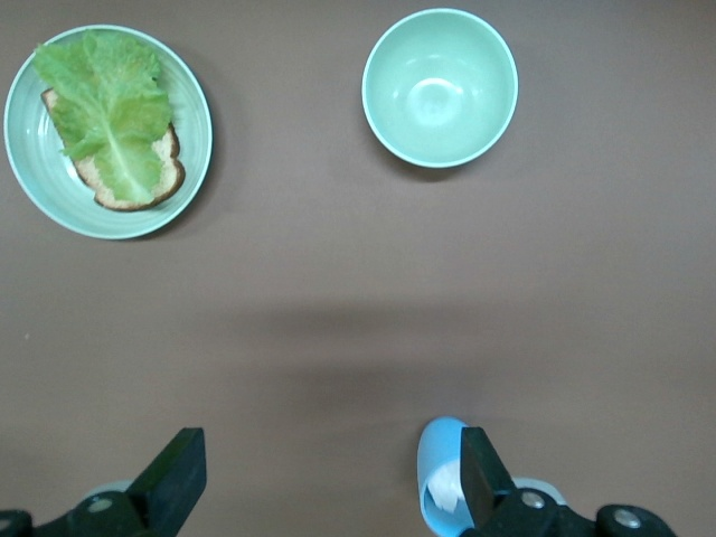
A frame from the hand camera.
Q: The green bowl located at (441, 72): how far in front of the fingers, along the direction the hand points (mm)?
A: 268
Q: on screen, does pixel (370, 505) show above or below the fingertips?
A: below
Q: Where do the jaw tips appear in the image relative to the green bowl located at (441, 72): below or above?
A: below
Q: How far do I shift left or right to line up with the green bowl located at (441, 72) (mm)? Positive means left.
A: -86
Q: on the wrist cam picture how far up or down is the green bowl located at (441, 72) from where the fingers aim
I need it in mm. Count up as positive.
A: +231
